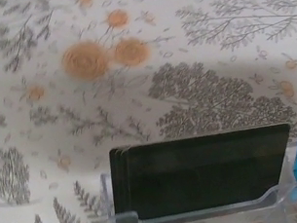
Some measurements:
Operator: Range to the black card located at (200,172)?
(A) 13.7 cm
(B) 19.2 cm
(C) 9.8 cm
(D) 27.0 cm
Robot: (B) 19.2 cm
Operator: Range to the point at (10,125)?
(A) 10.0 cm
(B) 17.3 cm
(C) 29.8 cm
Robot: (C) 29.8 cm
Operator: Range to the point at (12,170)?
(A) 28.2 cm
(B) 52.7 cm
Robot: (A) 28.2 cm
